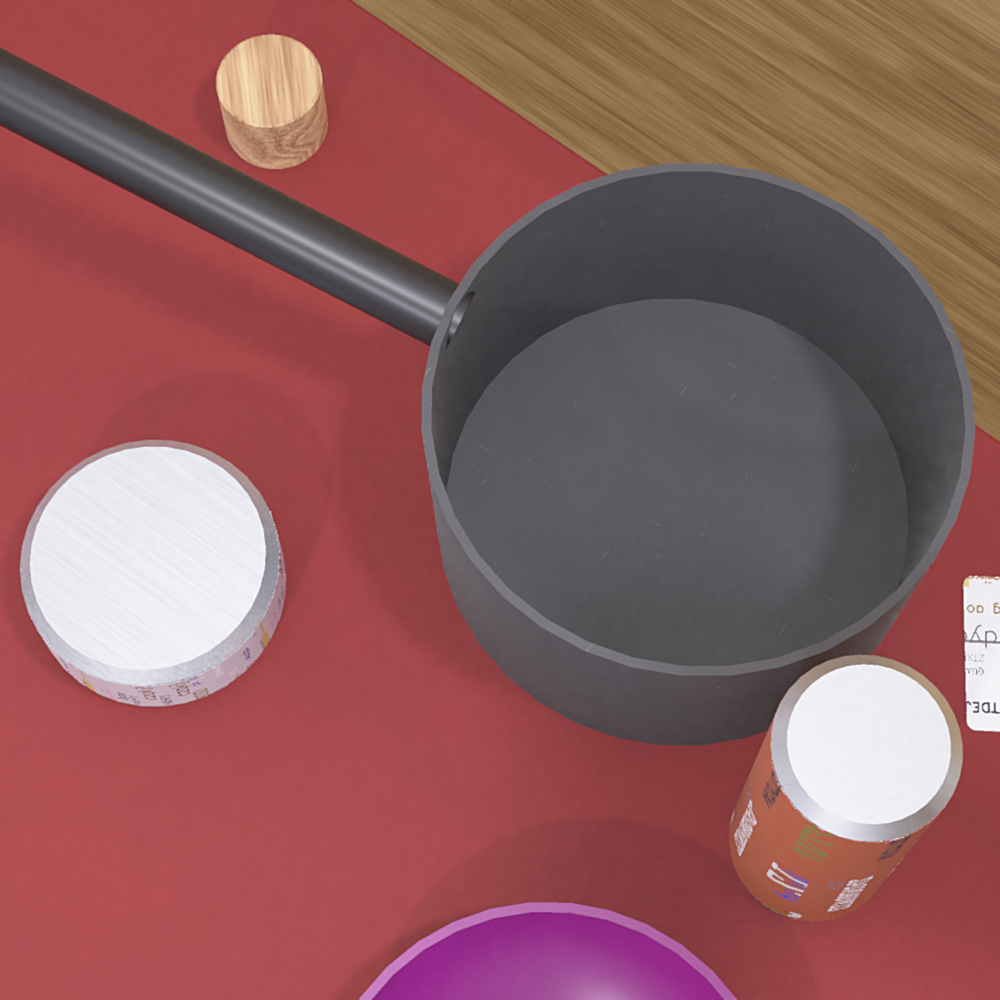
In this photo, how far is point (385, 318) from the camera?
742mm

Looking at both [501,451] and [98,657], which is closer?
[98,657]

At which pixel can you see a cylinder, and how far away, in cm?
(272, 101), 83.1 cm

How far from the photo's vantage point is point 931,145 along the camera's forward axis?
1.056 metres

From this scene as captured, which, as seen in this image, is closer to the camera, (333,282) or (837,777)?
(837,777)

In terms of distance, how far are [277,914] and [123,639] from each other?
102 mm

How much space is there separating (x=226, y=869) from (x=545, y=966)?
0.110 meters

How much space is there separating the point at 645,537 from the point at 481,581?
107 mm

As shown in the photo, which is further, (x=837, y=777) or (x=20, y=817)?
(x=20, y=817)

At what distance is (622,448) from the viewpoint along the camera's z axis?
81.8 cm

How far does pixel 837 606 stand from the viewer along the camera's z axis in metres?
0.798

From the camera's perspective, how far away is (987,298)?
3.720ft

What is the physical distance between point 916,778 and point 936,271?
0.543m

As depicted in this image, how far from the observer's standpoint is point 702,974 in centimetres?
72.9

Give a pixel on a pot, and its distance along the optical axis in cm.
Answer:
(633, 416), 82.2 cm

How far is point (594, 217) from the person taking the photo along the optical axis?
2.523 feet

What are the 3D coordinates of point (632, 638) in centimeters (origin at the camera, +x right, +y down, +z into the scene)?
(4.5, 4.7, 79.4)

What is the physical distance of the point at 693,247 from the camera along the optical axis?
80.1cm

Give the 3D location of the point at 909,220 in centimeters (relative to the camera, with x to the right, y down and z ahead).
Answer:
(19.5, -13.3, 112.3)
